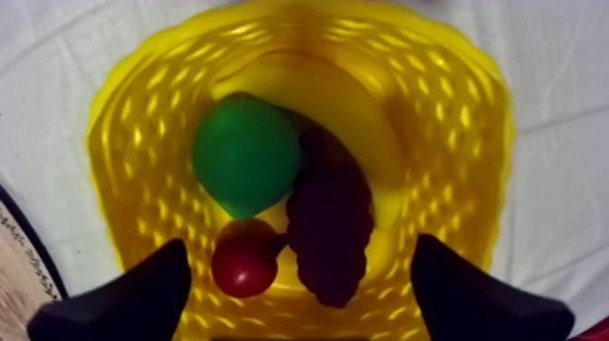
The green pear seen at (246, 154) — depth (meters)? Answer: about 0.168 m
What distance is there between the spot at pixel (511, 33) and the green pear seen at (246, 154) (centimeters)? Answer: about 20.0 cm
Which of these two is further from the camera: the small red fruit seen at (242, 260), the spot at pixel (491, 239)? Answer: the small red fruit seen at (242, 260)
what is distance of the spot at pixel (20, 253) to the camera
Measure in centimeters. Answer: about 25.6 cm
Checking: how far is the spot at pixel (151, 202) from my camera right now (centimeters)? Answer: about 16.8 cm
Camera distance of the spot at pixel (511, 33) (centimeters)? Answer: about 20.9 cm
